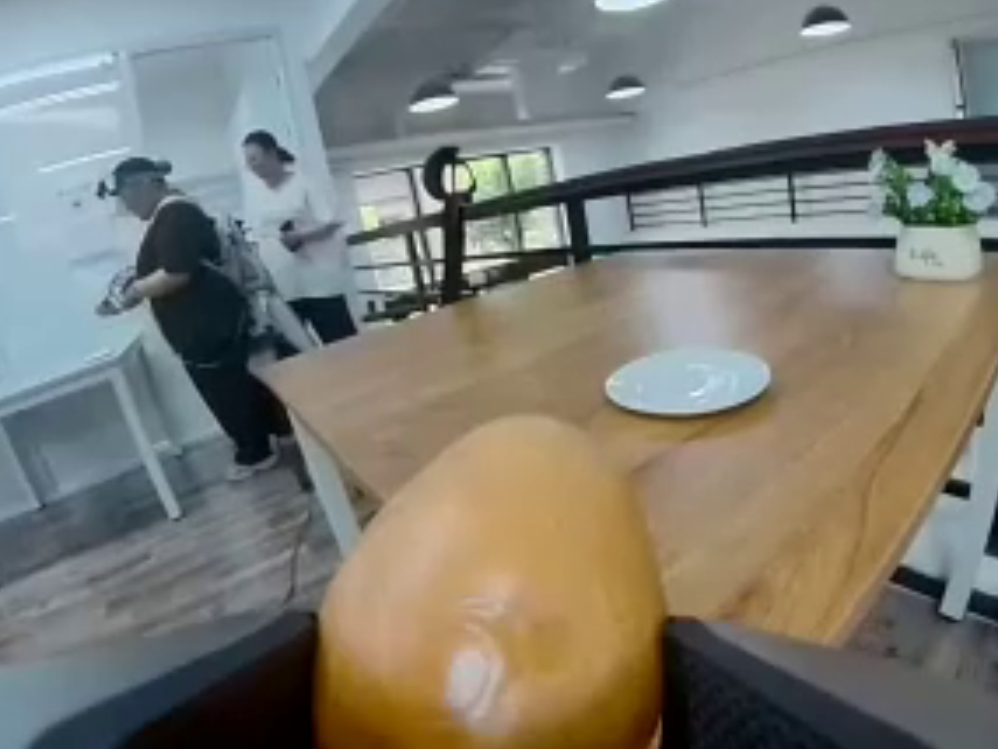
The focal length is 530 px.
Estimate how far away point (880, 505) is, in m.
0.268
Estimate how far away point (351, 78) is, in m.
5.295
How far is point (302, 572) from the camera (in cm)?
160.0
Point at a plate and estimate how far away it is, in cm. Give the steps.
Location: (688, 386)
Opposite edges: (607, 383), (772, 383)
Size in the image = 772 − 607 = 165 px
True size ≈ 15.6 cm
Depth = focal length × true size ÷ size in the image = 530 × 15.6 ÷ 165 = 50.1 cm
